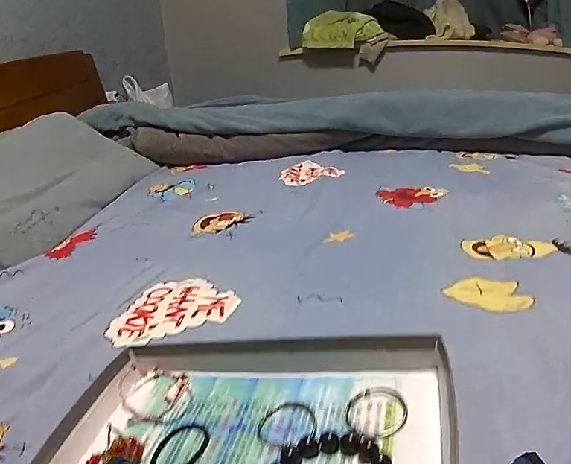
Of the point at [522, 140] and the point at [203, 375], nearest the camera position is the point at [203, 375].
The point at [219, 91] and the point at [309, 128] differ in depth, and the closer of them is the point at [309, 128].
Between the point at [470, 144] and the point at [16, 447], the one closer to the camera is the point at [16, 447].
